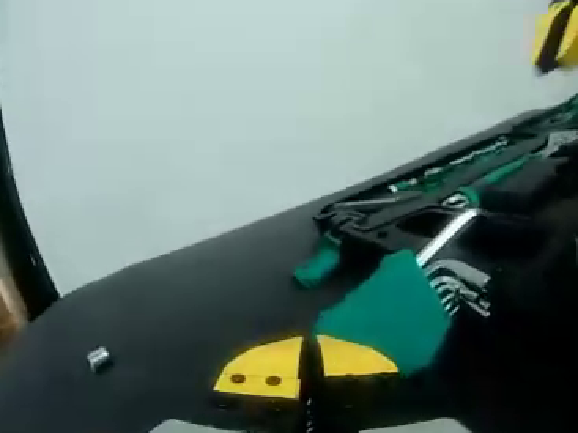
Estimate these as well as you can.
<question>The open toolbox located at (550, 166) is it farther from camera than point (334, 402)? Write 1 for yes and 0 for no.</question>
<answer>1</answer>
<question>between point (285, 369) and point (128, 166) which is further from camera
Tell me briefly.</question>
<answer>Of point (285, 369) and point (128, 166), the more distant from the viewpoint is point (128, 166).</answer>
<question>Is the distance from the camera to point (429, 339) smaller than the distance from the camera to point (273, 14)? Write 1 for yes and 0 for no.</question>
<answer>1</answer>
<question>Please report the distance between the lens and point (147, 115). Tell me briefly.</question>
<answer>The camera is separated from point (147, 115) by 531 millimetres.</answer>
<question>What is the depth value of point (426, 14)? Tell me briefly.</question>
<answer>The camera sees point (426, 14) at a depth of 598 millimetres.</answer>
